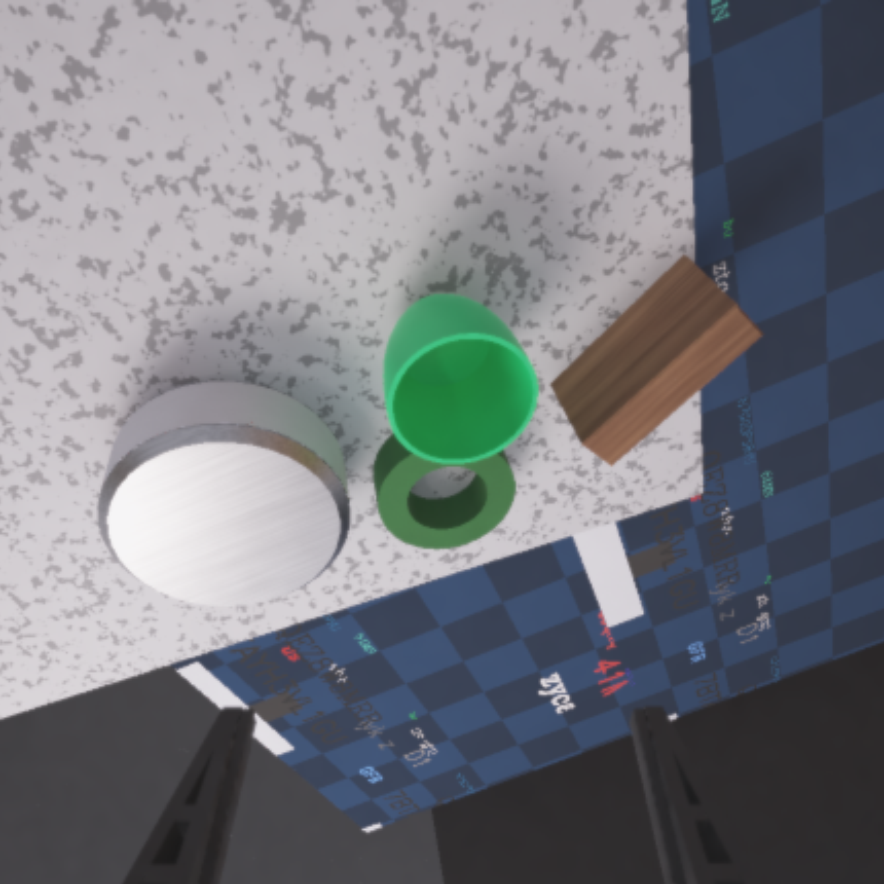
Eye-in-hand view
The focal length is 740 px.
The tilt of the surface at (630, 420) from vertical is 89 degrees.
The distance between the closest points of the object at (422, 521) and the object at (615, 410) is 3 centimeters.
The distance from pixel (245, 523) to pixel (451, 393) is 9 centimeters.
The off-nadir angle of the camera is 38 degrees.
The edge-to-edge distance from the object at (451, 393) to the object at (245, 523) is 3 centimeters.
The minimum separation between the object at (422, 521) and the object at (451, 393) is 1 centimeter.
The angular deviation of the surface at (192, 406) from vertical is 0 degrees.
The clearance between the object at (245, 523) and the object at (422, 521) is 1 centimeter.
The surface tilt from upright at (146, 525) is 90 degrees.
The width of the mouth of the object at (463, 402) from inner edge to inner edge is 4 centimeters.
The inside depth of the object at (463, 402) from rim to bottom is 4 centimeters.
